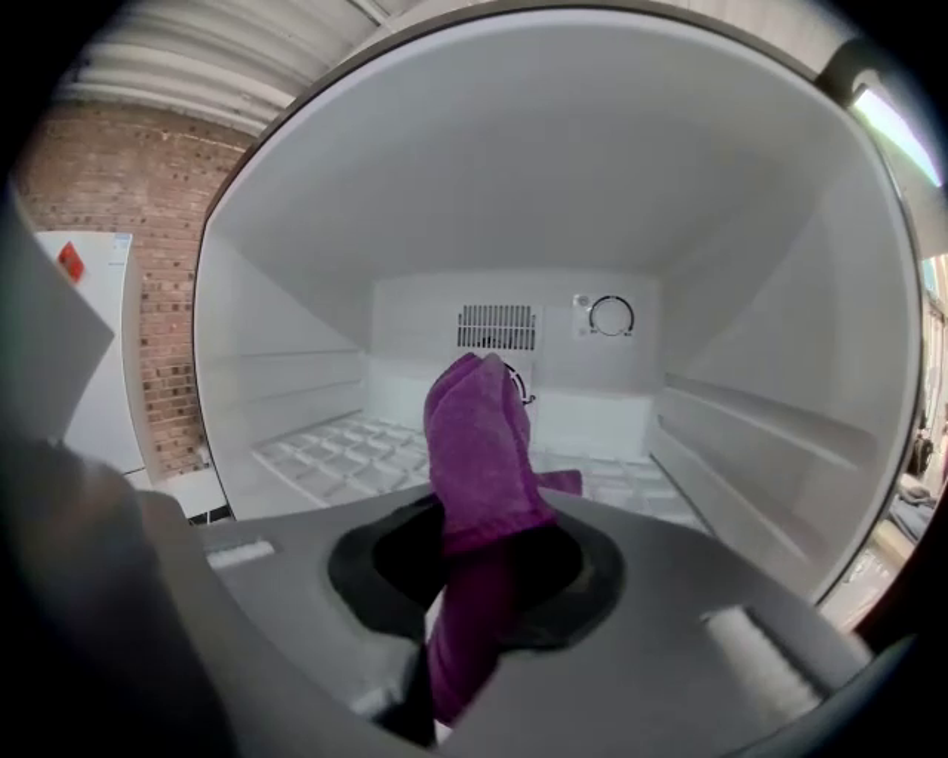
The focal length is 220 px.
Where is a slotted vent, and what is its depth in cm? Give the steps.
Location: (485, 327)
Endpoints: (458, 327), (535, 327)
Apparent size = 535 - 458 = 77 px
Actual size ~ 8.3 cm
Depth = focal length * actual size / apparent size = 220 * 8.3 / 77 = 23.7 cm
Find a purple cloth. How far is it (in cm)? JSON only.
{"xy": [485, 483], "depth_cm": 8.1}
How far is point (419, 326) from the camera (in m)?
0.26
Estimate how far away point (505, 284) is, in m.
0.22
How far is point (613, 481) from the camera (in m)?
0.15
